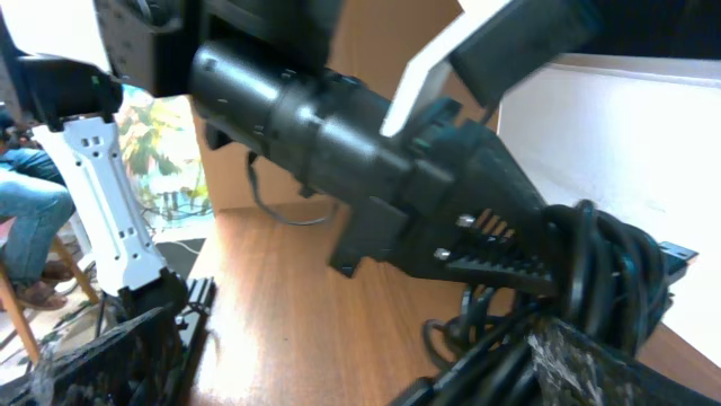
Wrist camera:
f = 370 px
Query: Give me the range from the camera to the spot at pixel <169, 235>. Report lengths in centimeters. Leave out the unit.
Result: 256.2
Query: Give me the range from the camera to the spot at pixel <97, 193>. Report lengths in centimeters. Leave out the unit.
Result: 38.6
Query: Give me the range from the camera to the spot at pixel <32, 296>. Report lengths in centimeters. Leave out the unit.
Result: 161.2
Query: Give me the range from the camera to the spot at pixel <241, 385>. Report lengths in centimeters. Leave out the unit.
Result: 50.2
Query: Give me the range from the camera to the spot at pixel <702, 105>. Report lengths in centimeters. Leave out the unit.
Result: 50.9
